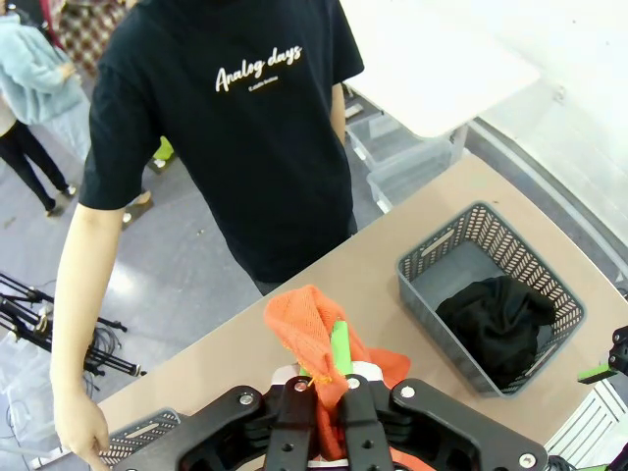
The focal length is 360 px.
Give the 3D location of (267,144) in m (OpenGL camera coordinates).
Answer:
(-0.071, 0.143, -0.544)

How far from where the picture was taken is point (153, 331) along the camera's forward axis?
170.7 centimetres

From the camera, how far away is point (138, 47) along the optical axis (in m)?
0.380

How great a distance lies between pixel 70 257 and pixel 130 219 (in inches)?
74.79

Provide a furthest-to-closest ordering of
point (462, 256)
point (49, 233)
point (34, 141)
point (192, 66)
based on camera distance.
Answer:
point (49, 233) → point (34, 141) → point (462, 256) → point (192, 66)

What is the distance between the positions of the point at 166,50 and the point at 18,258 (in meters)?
2.918

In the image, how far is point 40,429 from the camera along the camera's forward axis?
1363 millimetres

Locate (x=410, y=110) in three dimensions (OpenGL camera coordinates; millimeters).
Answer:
(279, 357, -946)

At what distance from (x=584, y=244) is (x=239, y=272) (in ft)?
5.953

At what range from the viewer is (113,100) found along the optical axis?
0.399 m

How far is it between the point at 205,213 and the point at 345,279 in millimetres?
1509

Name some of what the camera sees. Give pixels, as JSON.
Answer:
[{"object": "orange cloth", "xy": [299, 314]}]

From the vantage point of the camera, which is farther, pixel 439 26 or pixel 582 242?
pixel 582 242

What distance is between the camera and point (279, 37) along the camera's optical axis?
0.442 metres

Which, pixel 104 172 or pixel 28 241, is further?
pixel 28 241

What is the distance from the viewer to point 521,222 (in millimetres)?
701

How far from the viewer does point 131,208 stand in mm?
2166

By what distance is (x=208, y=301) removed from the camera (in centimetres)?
174.1
